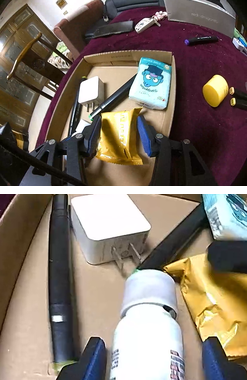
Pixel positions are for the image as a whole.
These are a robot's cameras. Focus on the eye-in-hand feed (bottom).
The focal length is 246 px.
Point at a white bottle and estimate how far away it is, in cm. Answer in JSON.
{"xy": [146, 356], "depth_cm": 9.8}
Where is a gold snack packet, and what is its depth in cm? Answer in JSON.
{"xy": [231, 306], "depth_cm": 12.8}
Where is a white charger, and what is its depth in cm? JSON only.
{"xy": [110, 226], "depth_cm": 15.0}
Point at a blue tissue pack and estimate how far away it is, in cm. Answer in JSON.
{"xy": [231, 210], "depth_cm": 17.9}
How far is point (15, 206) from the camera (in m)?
0.13
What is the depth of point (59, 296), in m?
0.12
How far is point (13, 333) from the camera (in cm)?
11.7
